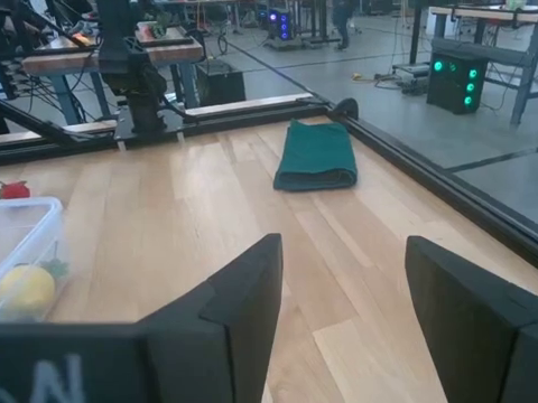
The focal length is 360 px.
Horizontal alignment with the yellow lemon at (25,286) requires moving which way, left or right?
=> left
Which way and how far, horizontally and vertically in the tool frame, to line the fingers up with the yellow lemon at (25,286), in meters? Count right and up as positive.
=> [-0.242, -0.114]
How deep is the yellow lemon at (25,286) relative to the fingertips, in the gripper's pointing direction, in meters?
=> 0.153
